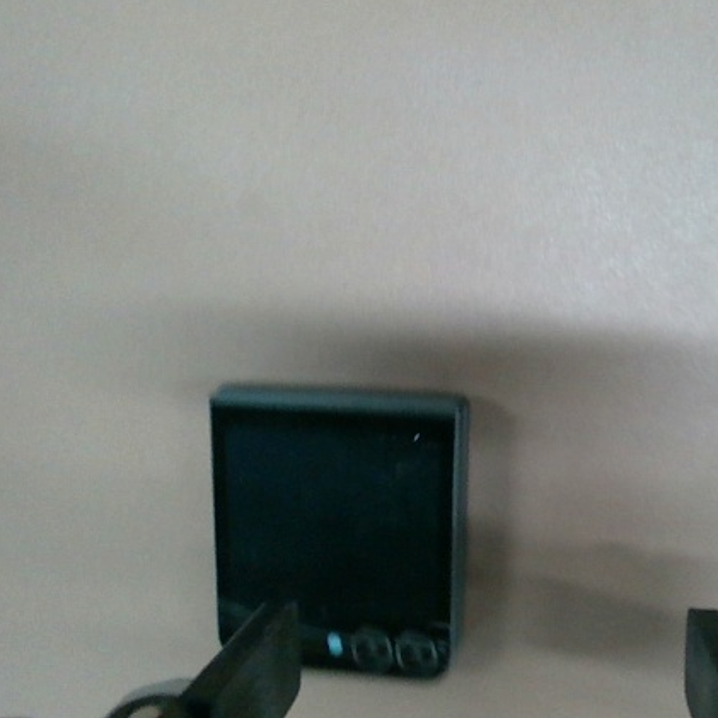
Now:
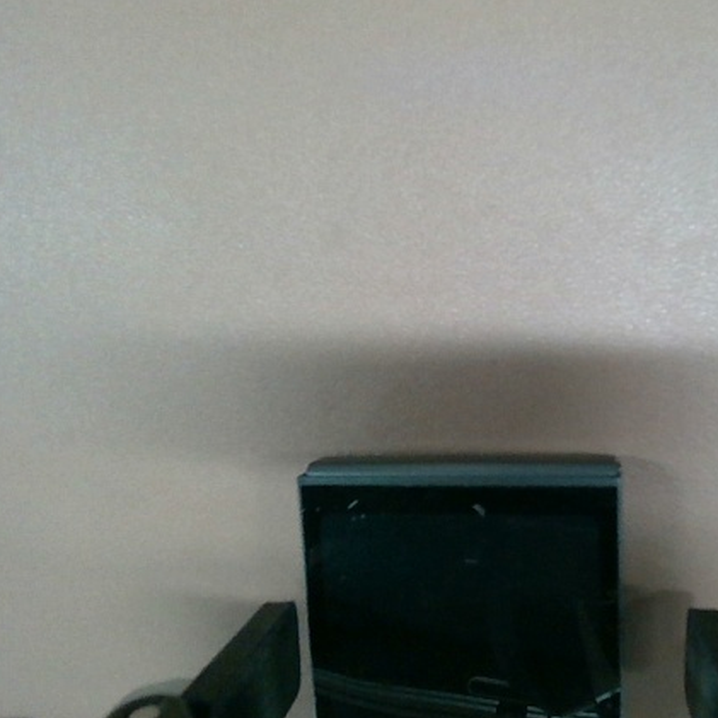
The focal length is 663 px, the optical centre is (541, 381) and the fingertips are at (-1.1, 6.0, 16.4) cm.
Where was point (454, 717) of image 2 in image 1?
[323, 590]
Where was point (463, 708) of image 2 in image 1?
[330, 584]
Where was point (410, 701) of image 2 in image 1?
[287, 574]
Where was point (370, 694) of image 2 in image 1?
[259, 574]
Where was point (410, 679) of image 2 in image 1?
[288, 557]
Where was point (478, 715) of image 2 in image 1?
[341, 589]
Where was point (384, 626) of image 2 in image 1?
[270, 515]
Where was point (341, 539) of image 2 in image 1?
[239, 446]
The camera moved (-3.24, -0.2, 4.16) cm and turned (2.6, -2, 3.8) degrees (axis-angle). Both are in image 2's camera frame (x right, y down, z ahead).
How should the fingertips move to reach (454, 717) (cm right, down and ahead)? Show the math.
In image 1: (323, 590)
Lens distortion: small
Without the rotation = (323, 590) rotated by (-2.6, 2, -3.8) degrees = (360, 635)
Shift in x = 360 − 454 = -94 px
Pixels from centre = 360 − 541 = -181 px
Depth = (focal length × move right − pixels from centre × move ahead) ÷ shift = (663 × (-3.24) − (-181) × 4.16) ÷ (-94) = (-2148.12 − (-752.96)) ÷ (-94) = -1395.16 ÷ (-94) = 14.8 cm
Right of the camera = (x − centre x) × depth ÷ focal length = (454 − 541) × 14.8 ÷ 663 = -1.9 cm
Down from the camera = (y − centre y) × depth ÷ focal length = (717 − 381) × 14.8 ÷ 663 = 7.5 cm
Offset = (right, down, depth) − fingertips = (-1.9, 7.5, 14.8) − (-1.1, 6.0, 16.4) = (-0.8, 1.5, -1.6) cm
Would the fingertips close on that exact spot? maybe
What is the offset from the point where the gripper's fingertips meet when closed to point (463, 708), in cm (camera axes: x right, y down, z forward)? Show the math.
In image 1: (330, 584)
Lens distortion: small
Without the rotation = (330, 584) rotated by (-2.6, 2, -3.8) degrees = (367, 628)
Shift in x = 367 − 463 = -96 px
Pixels from centre = 367 − 541 = -174 px
Depth = (focal length × move right − pixels from centre × move ahead) ÷ shift = (663 × (-3.24) − (-174) × 4.16) ÷ (-96) = (-2148.12 − (-723.84)) ÷ (-96) = -1424.28 ÷ (-96) = 14.8 cm
Right of the camera = (x − centre x) × depth ÷ focal length = (463 − 541) × 14.8 ÷ 663 = -1.7 cm
Down from the camera = (y − centre y) × depth ÷ focal length = (708 − 381) × 14.8 ÷ 663 = 7.3 cm
Offset = (right, down, depth) − fingertips = (-1.7, 7.3, 14.8) − (-1.1, 6.0, 16.4) = (-0.6, 1.3, -1.6) cm
Would the fingertips close on that exact spot? maybe
